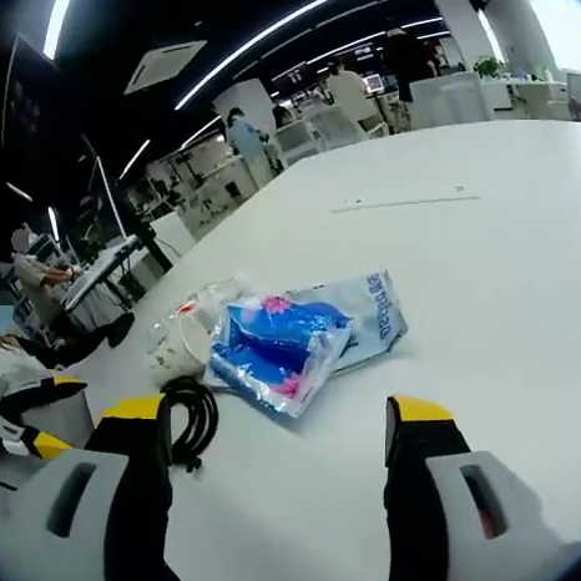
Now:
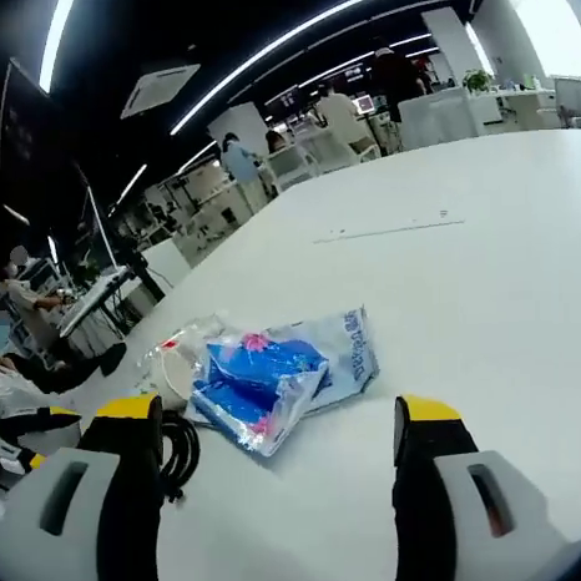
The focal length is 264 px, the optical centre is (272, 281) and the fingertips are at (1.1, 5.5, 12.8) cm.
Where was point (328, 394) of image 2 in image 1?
[355, 353]
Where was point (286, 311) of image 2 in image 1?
[303, 275]
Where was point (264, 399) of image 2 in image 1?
[292, 358]
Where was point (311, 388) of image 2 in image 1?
[338, 346]
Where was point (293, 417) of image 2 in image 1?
[322, 376]
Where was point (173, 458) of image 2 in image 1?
[190, 427]
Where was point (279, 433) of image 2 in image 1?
[308, 392]
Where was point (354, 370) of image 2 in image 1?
[380, 330]
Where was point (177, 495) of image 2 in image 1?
[196, 464]
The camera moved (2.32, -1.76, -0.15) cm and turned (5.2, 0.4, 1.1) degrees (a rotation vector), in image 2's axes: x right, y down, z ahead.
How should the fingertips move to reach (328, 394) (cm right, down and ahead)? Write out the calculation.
Match in image 1: (355, 353)
Lens distortion: small
Without the rotation = (355, 353) rotated by (-5.2, -0.4, -1.1) degrees = (357, 378)
Disparity in x = 357 - 328 = 29 px
Pixels from centre = 357 - 272 = 85 px
Depth = (focal length × move right - pixels from centre × move ahead) / disparity = (264 × 2.32 - 85 × (-0.15)) / 29 = (612.48 - (-12.75)) / 29 = 625.23 / 29 = 21.6 cm
Right of the camera ≈ 5.0 cm
Down from the camera ≈ 10.1 cm
Offset = (right, down, depth) - fingertips = (5.0, 10.1, 21.6) - (1.1, 5.5, 12.8) = (3.9, 4.6, 8.8) cm
Between the fingers? no
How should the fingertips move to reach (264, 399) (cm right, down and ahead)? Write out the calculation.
Match in image 1: (292, 358)
Lens distortion: small
Without the rotation = (292, 358) rotated by (-5.2, -0.4, -1.1) degrees = (292, 384)
Disparity in x = 292 - 264 = 28 px
Pixels from centre = 292 - 272 = 20 px
Depth = (focal length × move right - pixels from centre × move ahead) / disparity = (264 × 2.32 - 20 × (-0.15)) / 28 = (612.48 - (-3)) / 28 = 615.48 / 28 = 22.0 cm
Right of the camera ≈ -0.7 cm
Down from the camera ≈ 10.7 cm
Offset = (right, down, depth) - fingertips = (-0.7, 10.7, 22.0) - (1.1, 5.5, 12.8) = (-1.8, 5.2, 9.2) cm
Between the fingers? no
